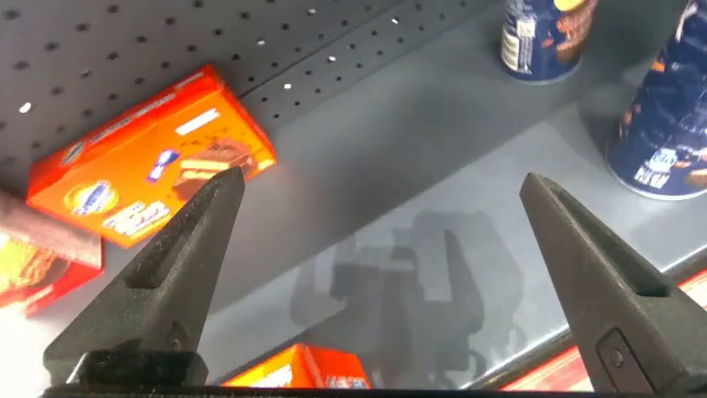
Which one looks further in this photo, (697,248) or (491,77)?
(491,77)

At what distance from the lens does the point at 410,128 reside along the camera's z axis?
33.1 cm

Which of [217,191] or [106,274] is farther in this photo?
[106,274]

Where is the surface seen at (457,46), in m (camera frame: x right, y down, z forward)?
(0.104, -0.155, 0.359)

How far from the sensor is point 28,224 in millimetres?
311

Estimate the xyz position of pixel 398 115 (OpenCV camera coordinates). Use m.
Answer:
(0.042, -0.082, 0.342)

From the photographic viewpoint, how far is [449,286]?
0.260 meters

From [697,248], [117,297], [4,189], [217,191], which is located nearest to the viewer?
[117,297]

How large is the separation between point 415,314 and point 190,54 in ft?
0.900

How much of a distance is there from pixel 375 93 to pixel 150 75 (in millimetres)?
201

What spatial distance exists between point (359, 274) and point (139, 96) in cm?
23.8

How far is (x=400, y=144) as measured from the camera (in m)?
0.327

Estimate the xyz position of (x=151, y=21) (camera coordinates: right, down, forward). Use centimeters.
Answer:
(-15.8, -14.1, 27.9)

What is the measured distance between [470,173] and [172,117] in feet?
0.793

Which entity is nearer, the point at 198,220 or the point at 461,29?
the point at 198,220

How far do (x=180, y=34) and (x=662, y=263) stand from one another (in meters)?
0.385

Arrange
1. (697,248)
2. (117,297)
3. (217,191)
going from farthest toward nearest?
(697,248) > (217,191) > (117,297)

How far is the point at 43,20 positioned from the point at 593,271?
355mm

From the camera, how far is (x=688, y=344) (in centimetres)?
6.4

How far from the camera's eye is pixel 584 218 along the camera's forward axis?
0.094m

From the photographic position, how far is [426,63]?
14.21 inches

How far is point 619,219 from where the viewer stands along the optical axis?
24.7cm

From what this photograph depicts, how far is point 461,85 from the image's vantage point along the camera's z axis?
33.7 centimetres
